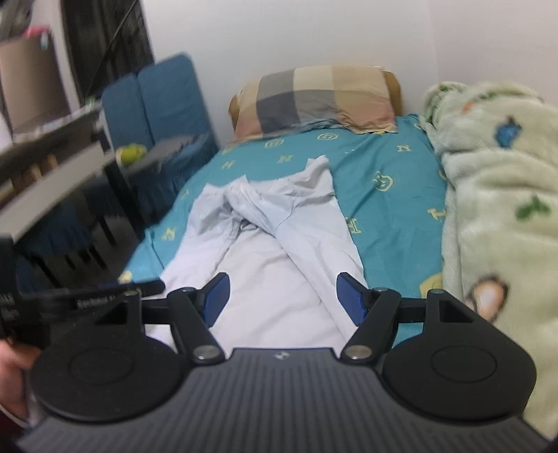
Work out how far the surface at 241,222 is from the camera's viewpoint. In metres, please. Leave out the unit.
=> 0.485
Which one is deeper in the image, the surface at 236,215 or the surface at 302,237?
=> surface at 236,215
Estimate how far from the lens the surface at 371,313 is. In metres, please. Leave out the unit.
=> 0.077
